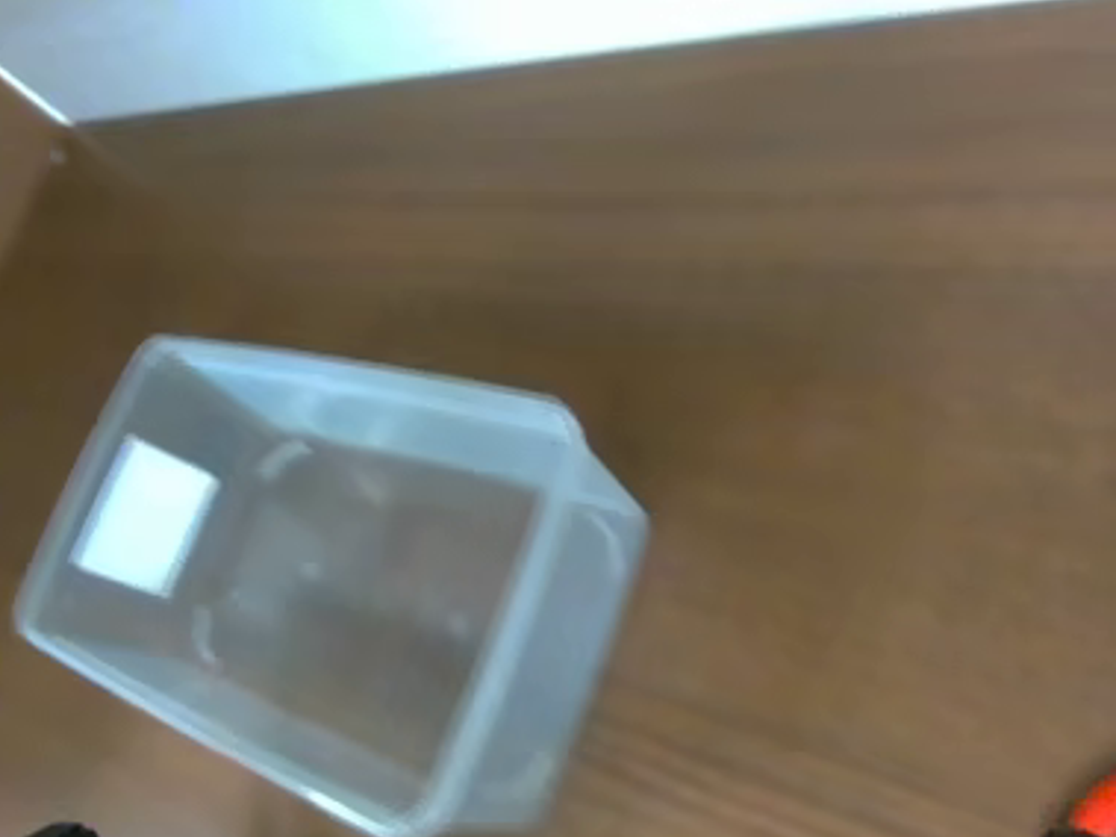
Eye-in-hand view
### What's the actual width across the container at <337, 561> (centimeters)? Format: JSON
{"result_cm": 19.5}

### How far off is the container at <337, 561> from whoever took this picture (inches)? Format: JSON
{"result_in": 22.2}

